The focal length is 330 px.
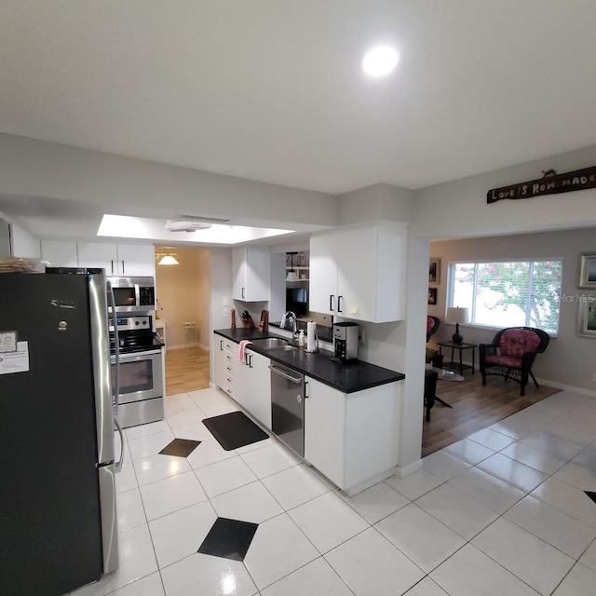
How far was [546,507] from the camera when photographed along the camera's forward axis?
2.52 m

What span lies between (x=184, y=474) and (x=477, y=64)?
10.9 feet

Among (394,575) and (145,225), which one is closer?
(394,575)

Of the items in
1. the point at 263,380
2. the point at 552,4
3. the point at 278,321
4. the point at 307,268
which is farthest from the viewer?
the point at 307,268

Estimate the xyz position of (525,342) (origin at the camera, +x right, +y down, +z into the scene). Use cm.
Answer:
(366, 71, 528)

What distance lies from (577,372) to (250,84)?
6.04 meters

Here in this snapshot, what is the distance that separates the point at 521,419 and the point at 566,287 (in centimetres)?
233

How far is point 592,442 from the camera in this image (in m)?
3.48

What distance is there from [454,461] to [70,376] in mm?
3229

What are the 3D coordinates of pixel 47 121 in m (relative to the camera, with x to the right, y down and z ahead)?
(-1.14, -0.81, 1.50)

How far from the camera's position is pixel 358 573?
193cm

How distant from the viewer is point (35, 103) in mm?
1338

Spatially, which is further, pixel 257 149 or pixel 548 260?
pixel 548 260

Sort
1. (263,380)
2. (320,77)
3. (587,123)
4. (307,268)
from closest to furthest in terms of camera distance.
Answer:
(320,77)
(587,123)
(263,380)
(307,268)

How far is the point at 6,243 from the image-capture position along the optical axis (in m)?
2.22

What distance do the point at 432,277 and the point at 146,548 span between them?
630 cm

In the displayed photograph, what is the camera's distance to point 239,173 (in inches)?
88.7

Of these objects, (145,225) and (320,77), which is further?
(145,225)

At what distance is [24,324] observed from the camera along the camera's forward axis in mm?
1653

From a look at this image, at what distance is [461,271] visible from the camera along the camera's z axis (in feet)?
21.3

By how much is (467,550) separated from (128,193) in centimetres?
306

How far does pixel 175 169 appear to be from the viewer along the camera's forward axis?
211cm

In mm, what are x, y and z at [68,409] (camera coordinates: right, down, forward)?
(-1237, 600, 1771)
